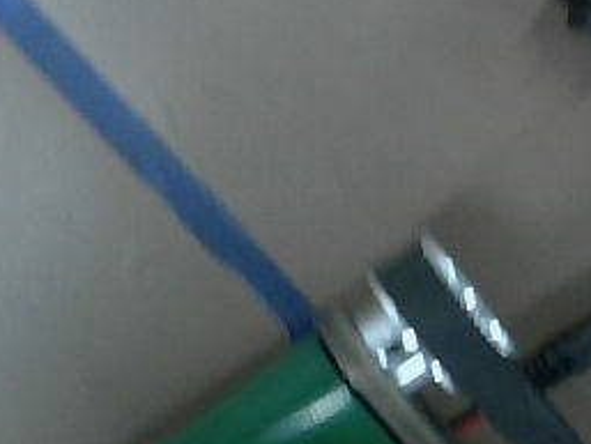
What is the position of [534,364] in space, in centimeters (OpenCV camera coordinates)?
(5.8, 3.5, 25.8)

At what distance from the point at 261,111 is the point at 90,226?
4.9cm

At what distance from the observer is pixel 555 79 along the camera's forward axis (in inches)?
9.82

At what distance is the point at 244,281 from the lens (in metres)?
0.257

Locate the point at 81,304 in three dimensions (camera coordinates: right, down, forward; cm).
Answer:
(-5.2, 2.0, 25.8)

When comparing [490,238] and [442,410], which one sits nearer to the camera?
[442,410]

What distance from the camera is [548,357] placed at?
0.843 feet

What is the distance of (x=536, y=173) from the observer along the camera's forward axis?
0.254m

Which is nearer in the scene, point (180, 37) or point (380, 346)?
point (380, 346)

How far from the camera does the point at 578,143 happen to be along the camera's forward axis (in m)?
0.253

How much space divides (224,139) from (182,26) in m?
0.027

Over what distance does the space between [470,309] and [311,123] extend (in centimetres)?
7.7

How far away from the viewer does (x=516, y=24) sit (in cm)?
24.7

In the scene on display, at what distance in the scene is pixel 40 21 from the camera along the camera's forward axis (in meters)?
0.245

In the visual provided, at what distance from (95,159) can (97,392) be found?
0.189ft

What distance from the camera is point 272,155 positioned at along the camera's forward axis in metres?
0.251

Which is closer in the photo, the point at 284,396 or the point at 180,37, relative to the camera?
the point at 284,396
